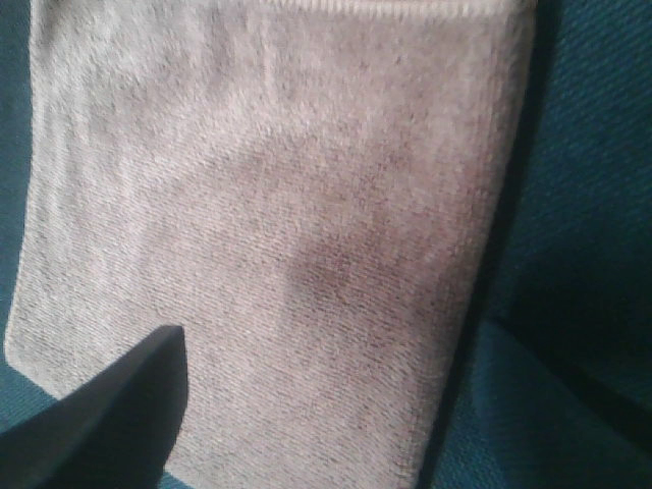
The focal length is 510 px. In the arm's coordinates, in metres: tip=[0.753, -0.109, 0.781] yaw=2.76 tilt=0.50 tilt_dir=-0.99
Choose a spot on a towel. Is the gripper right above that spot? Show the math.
Towel: pixel (268, 177)
Going straight down, the gripper lands at: (355, 336)
Offset right in the image ≈ -0.028 m
Offset up in the image ≈ 0.043 m
Image right, in the arm's axes = (cos(yaw), sin(yaw)) = (cos(2.76), sin(2.76)) = (-0.928, 0.372)
Image up, in the arm's axes = (-sin(yaw), cos(yaw)) = (-0.372, -0.928)
Move = offset right * image right + offset up * image up = -0.028 * (-0.928, 0.372) + 0.043 * (-0.372, -0.928) = (0.010, -0.050) m
New position = tip + move = (0.753, -0.109) + (0.010, -0.050) = (0.763, -0.159) m
Distance to move = sqrt(0.010^2 + (-0.050)^2) = 0.051 m
Lined up (within 0.02 m)? 0.051 >= 0.02, so no
